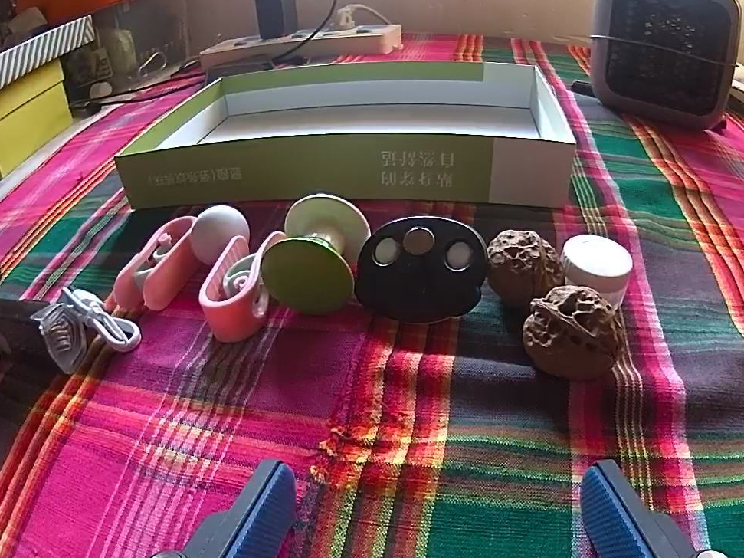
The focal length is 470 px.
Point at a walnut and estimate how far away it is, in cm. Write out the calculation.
Position in the image: (571, 331)
Endpoints: (522, 332), (624, 332)
Size in pixels = 624 - 522 = 102 px
Actual size ≈ 3.1 cm
Depth = focal length · actual size / size in pixels = 470 · 3.1 / 102 = 14.3 cm
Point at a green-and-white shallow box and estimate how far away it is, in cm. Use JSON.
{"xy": [392, 144], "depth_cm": 19.5}
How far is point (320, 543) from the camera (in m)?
0.110
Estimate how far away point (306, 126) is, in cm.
29.1
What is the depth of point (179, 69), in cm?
51.9
